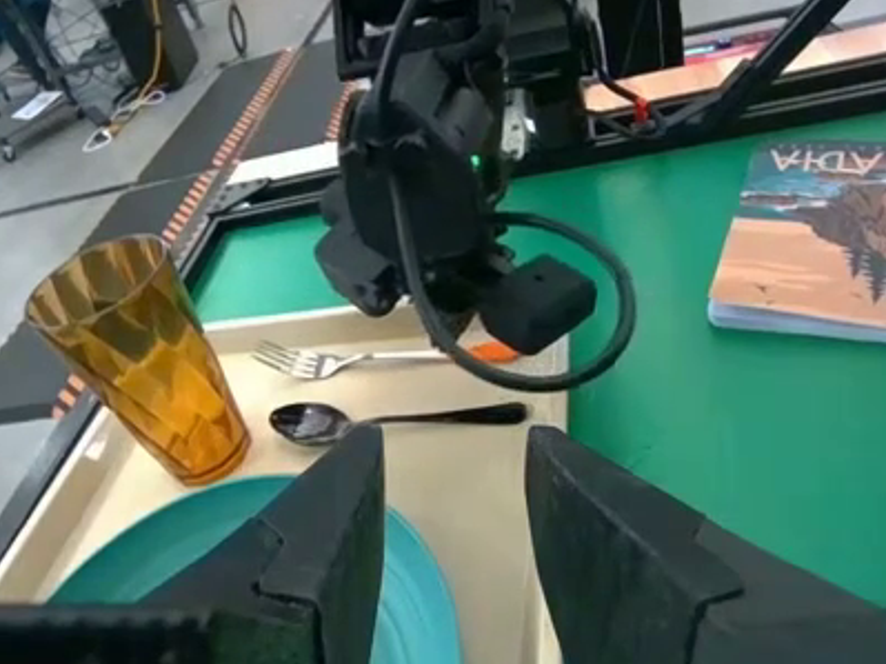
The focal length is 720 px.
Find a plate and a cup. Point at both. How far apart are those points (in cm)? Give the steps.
Plate: at (416, 658), depth ≈ 34.7 cm
Cup: at (101, 323), depth ≈ 41.7 cm
Gap across the image ≈ 24.4 cm
Depth gap = 41.7 - 34.7 = 7.0 cm
Straight-line distance = sqrt(gap across the image^2 + depth gap^2) = sqrt(24.4^2 + 7.0^2) = 25.4 cm
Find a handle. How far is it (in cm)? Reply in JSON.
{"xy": [500, 414], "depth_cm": 46.7}
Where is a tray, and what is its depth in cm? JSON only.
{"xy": [451, 465], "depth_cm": 45.2}
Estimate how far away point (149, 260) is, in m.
0.469
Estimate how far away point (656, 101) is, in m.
0.711
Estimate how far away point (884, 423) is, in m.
0.390
